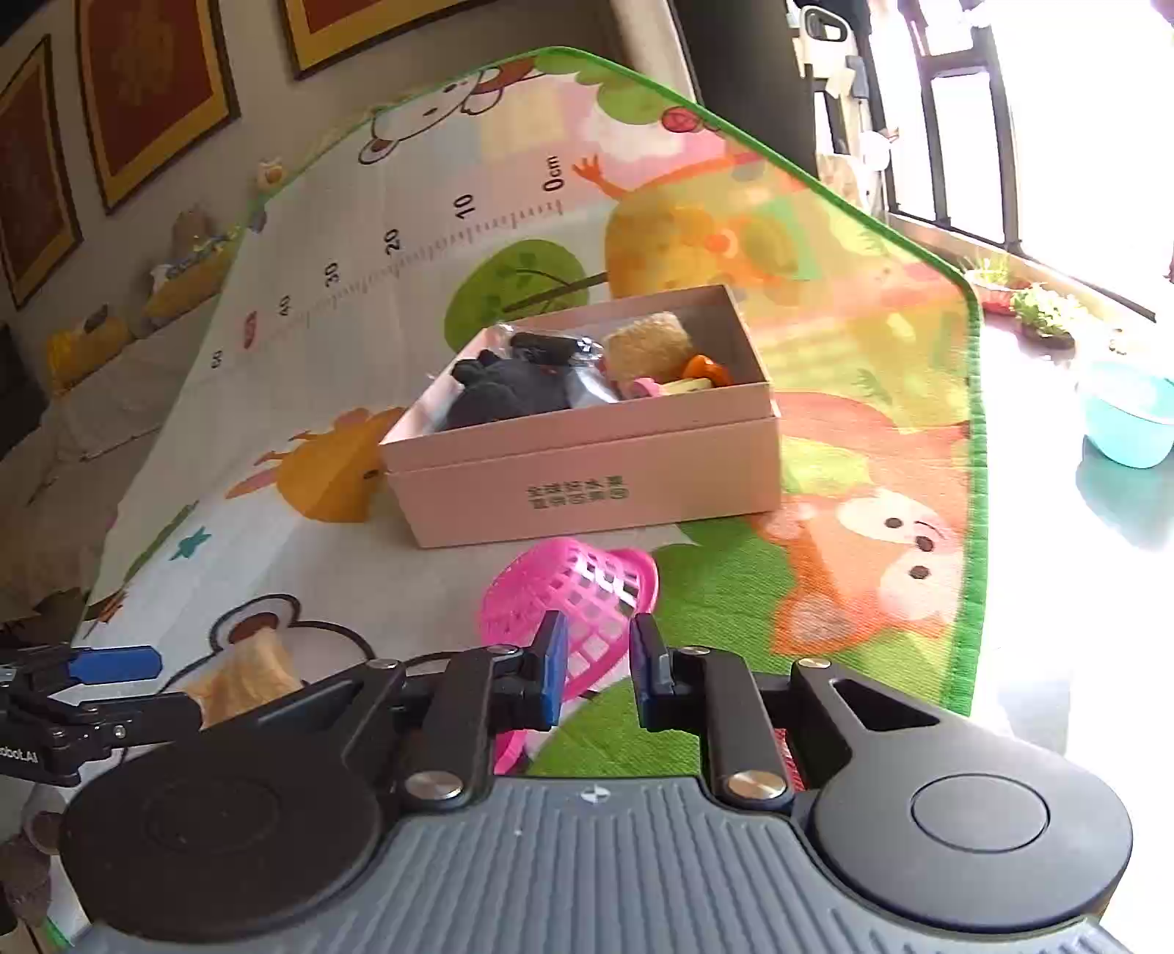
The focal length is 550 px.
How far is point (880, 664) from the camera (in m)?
0.175
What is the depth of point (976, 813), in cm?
4.3
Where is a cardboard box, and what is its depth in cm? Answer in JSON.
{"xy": [695, 455], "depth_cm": 24.7}
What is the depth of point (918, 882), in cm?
3.6
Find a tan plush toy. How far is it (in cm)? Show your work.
Location: (654, 346)
Opposite edges: (606, 365), (690, 339)
Apparent size = √((690 − 606)² + (365 − 339)²) = 88 px
Physical size ≈ 6.0 cm
Depth = focal length × physical size ÷ apparent size = 550 × 6.0 ÷ 88 = 37.5 cm
